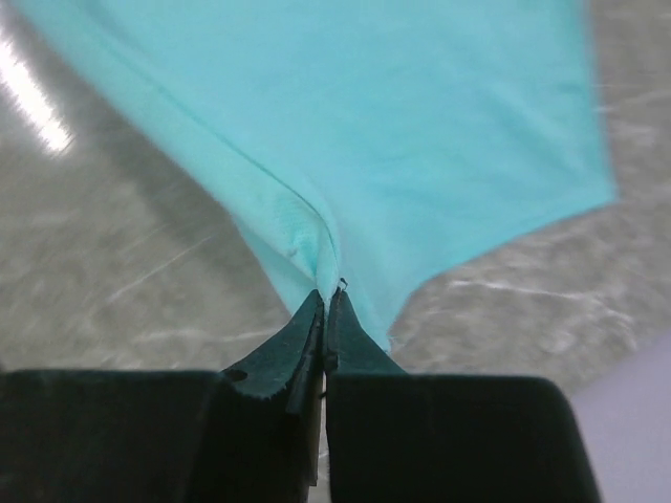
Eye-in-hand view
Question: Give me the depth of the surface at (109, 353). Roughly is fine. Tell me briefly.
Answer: Close to 29 cm.

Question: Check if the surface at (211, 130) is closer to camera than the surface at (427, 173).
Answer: Yes.

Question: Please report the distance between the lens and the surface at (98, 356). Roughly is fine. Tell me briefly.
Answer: It's roughly 29 cm from the lens.

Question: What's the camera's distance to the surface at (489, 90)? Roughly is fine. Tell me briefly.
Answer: Around 34 cm.

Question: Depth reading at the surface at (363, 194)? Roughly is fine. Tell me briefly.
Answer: That's 32 cm.

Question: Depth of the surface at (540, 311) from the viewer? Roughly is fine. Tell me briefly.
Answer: 40 cm or so.

